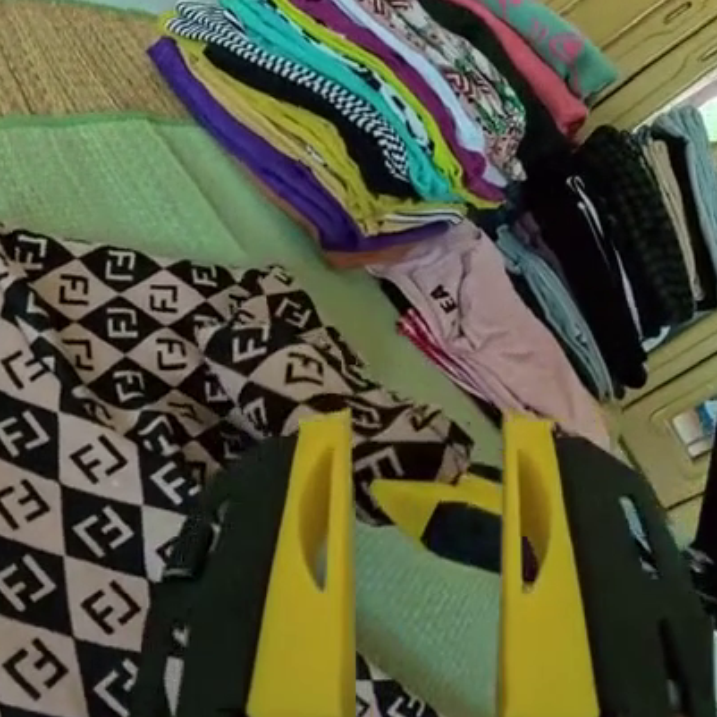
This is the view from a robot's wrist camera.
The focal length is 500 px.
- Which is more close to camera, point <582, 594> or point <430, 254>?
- Point <582, 594>
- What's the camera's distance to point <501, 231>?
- ~101.2 centimetres
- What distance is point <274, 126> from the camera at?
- ~56.3 centimetres
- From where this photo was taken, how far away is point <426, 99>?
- ~50.5 centimetres
